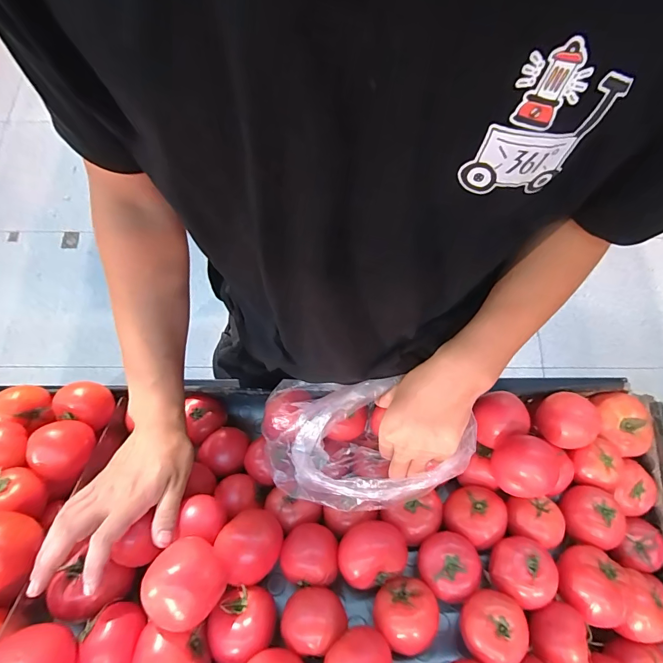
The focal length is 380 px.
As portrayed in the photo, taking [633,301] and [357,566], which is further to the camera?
[633,301]

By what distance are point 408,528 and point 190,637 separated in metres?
0.24

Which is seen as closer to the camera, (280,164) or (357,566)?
(280,164)

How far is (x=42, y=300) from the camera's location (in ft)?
5.30

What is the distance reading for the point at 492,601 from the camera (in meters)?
0.35

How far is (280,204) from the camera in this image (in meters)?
0.25

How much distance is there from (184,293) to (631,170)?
42.3 centimetres

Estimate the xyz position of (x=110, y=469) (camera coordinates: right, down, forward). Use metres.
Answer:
(-0.233, 0.148, 0.419)

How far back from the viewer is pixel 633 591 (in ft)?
1.23

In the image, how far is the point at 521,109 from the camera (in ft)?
0.64

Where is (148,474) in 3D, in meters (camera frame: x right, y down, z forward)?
(-0.186, 0.148, 0.401)

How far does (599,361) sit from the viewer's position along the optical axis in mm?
1475

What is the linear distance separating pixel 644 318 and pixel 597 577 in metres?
1.53

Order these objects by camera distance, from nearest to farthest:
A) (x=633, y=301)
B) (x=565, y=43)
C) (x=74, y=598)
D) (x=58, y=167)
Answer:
(x=565, y=43) → (x=74, y=598) → (x=633, y=301) → (x=58, y=167)

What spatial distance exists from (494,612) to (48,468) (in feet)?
1.64

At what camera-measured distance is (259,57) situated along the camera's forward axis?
0.18m

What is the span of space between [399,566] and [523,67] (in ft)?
1.39

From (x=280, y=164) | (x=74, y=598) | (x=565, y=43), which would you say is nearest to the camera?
(x=565, y=43)

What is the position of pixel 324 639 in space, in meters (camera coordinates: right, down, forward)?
(-0.006, 0.291, 0.343)

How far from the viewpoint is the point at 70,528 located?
1.195 ft

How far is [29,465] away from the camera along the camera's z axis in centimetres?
44.7

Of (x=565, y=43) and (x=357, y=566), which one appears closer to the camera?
(x=565, y=43)

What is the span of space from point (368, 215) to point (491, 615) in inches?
15.12
